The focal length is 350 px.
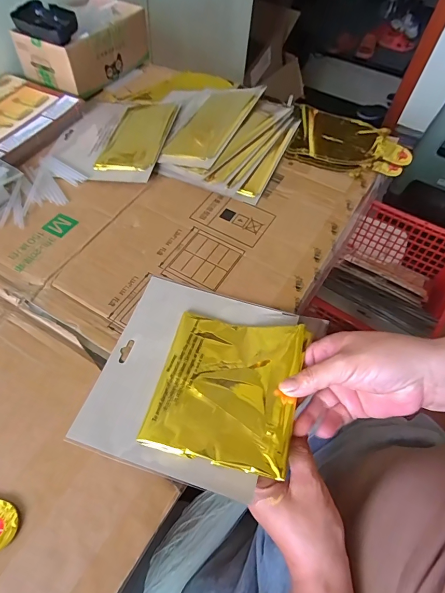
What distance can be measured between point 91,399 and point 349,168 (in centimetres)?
47.0

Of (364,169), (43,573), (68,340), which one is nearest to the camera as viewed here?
(43,573)

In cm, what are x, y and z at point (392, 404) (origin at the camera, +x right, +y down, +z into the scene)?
(13.4, 8.8, 28.1)

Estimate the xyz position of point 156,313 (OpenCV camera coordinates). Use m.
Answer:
(-0.071, 0.020, 0.367)

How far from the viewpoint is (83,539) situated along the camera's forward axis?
0.23 metres

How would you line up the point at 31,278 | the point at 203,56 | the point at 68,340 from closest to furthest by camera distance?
the point at 68,340 → the point at 31,278 → the point at 203,56

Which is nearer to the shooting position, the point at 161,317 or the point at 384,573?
the point at 384,573

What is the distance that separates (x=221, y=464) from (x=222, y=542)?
7.18 inches

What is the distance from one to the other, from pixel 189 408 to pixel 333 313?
50.2 centimetres

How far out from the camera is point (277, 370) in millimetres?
320

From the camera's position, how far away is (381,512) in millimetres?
273

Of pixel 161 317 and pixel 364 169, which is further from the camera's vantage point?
pixel 364 169

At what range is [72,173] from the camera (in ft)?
1.58

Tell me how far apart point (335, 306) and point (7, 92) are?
678 millimetres

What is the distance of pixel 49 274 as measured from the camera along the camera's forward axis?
1.253 ft

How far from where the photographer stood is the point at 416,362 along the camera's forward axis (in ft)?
0.87

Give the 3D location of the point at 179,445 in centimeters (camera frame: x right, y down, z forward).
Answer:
(-3.6, 12.5, 27.3)

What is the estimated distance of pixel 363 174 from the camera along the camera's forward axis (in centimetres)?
54.2

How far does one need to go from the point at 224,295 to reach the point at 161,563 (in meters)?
0.32

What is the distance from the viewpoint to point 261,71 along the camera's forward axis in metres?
1.65

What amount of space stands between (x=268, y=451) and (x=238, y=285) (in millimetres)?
187

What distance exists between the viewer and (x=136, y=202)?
46.2 centimetres

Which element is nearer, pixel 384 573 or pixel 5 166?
pixel 384 573
